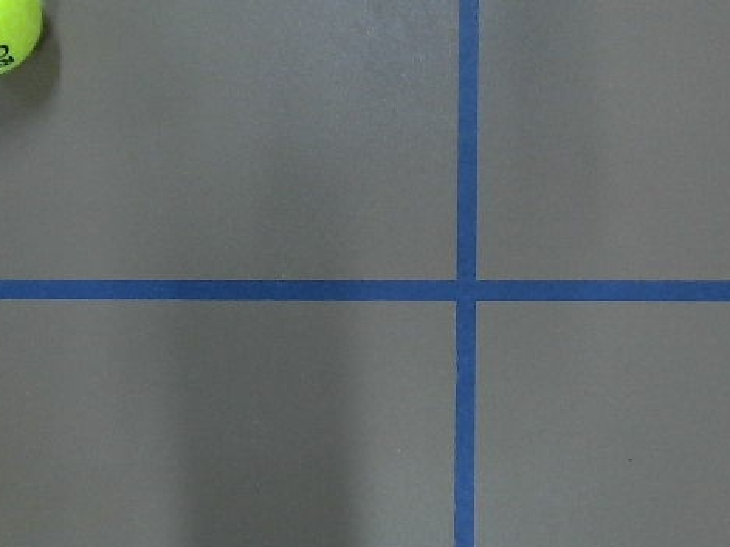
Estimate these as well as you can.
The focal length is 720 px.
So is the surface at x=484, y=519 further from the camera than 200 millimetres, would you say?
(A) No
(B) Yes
B
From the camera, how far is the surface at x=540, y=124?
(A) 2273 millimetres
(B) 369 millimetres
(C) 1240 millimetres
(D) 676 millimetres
B
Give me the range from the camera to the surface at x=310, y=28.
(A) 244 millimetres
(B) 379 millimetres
B
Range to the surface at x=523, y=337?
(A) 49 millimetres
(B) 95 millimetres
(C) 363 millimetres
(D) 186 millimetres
C
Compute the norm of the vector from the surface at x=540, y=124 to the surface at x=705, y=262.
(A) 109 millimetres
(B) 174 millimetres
A
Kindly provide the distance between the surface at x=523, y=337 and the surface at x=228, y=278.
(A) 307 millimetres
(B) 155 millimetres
B
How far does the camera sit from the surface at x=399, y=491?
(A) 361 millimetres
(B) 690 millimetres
A
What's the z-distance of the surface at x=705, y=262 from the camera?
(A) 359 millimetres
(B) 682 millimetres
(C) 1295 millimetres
A
